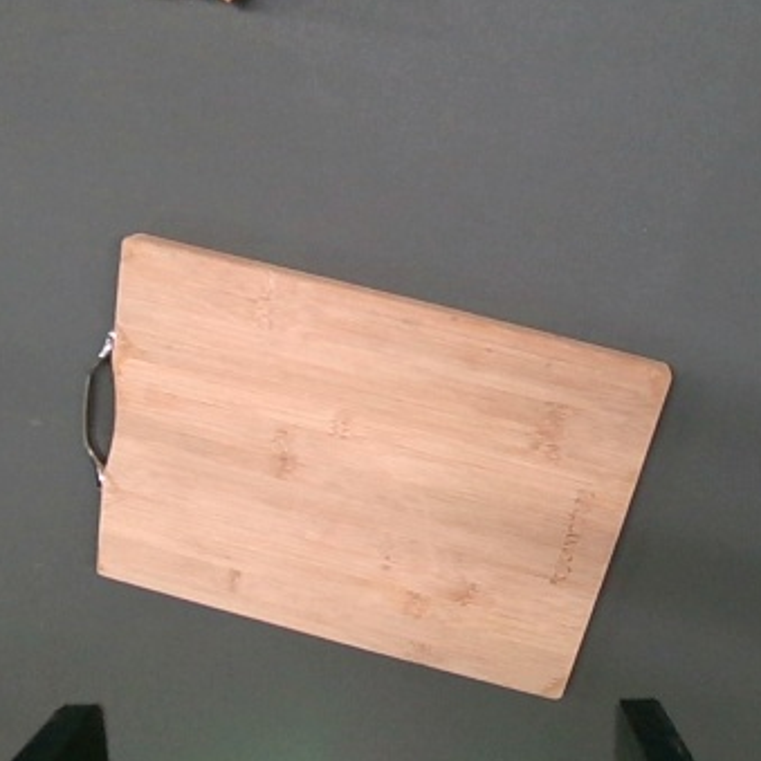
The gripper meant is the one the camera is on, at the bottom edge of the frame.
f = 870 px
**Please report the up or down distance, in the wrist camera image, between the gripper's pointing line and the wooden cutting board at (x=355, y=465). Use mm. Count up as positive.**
6

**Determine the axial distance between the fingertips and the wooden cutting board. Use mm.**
383

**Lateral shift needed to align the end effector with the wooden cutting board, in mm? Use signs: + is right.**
-30

